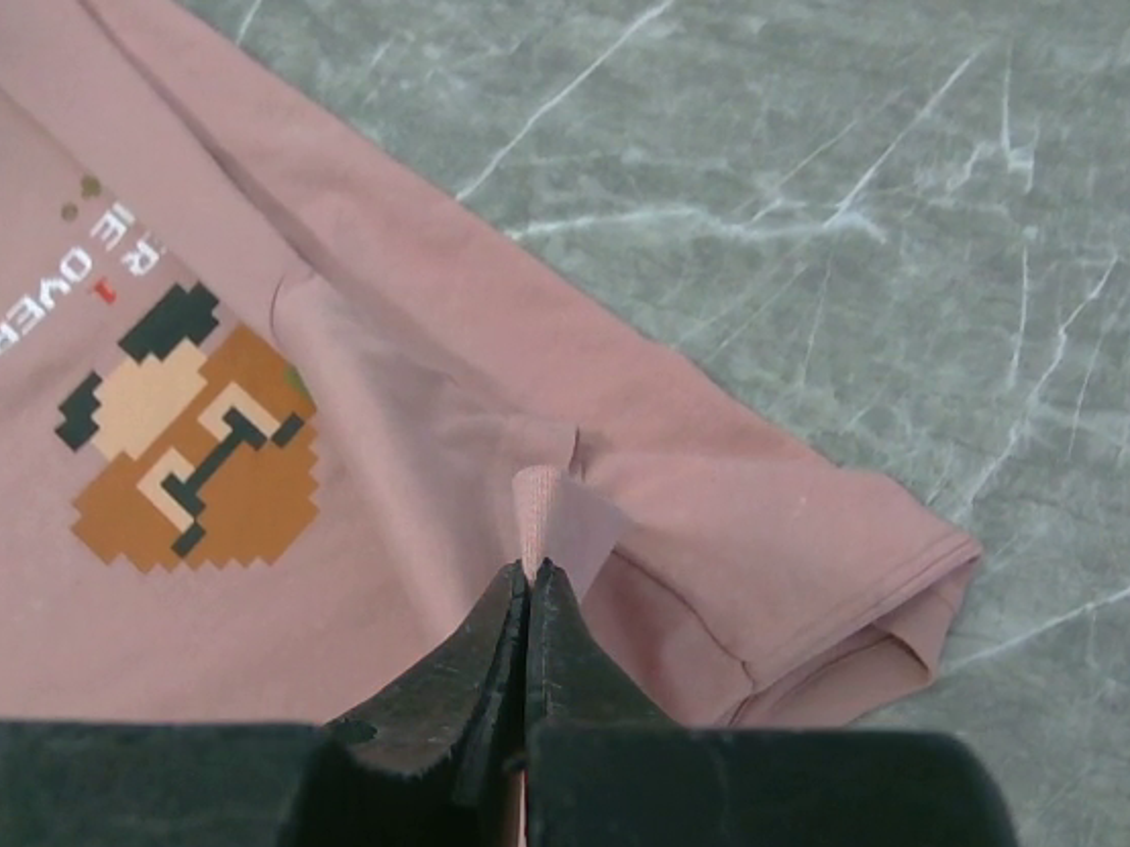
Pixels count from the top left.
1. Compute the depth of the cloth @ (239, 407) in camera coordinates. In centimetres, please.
~31.0 cm
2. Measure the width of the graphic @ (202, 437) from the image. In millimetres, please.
~101 mm
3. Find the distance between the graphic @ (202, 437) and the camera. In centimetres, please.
~30.8 cm
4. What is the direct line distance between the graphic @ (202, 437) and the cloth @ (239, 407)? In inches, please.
~0.7 in
